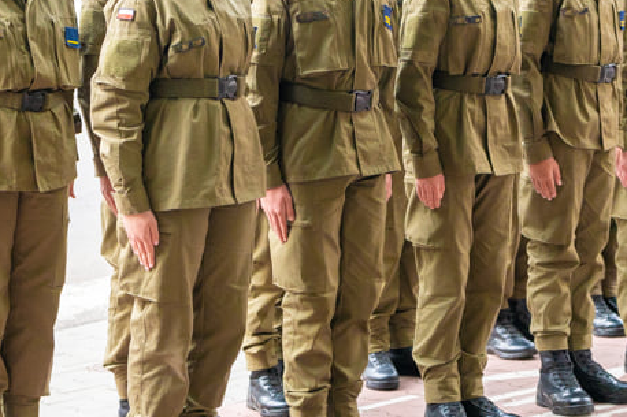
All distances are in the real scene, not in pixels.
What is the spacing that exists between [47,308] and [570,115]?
92.9 inches

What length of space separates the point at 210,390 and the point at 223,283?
1.29ft

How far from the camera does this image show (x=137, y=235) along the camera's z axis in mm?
5600

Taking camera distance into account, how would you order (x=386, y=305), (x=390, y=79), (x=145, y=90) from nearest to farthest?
(x=145, y=90) → (x=390, y=79) → (x=386, y=305)

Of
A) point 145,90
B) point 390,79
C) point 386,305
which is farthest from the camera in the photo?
point 386,305

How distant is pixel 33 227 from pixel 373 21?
1.51m

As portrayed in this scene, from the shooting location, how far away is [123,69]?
5.54 m

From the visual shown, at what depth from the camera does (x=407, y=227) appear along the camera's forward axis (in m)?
6.70

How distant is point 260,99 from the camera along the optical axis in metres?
6.14

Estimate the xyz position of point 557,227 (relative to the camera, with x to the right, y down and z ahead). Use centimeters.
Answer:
(105, 8, 715)

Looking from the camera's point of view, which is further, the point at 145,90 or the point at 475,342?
the point at 475,342

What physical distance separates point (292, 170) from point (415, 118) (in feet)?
2.13

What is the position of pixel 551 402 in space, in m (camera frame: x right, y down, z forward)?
(1.02, 0.84, 7.17)

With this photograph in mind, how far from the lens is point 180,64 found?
561 centimetres

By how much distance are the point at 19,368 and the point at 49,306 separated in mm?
262

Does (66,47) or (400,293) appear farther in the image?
(400,293)

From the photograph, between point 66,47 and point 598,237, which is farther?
point 598,237

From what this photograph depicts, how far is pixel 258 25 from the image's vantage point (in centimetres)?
608

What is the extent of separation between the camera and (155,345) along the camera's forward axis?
18.6 feet

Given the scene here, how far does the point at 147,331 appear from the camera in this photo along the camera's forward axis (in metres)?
5.70

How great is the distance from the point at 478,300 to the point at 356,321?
28.7 inches

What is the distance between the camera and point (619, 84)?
7.34m

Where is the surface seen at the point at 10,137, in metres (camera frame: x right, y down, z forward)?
(-1.12, -0.26, 6.11)
